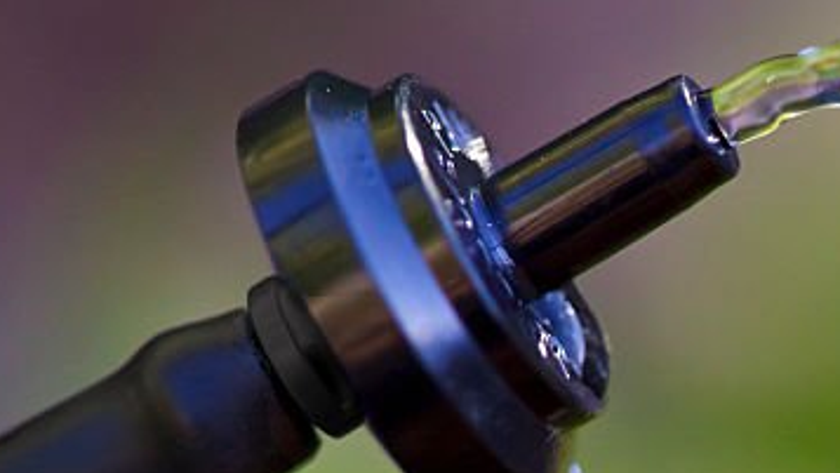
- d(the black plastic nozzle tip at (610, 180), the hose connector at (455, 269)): 1 centimetre
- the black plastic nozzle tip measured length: 1 centimetre
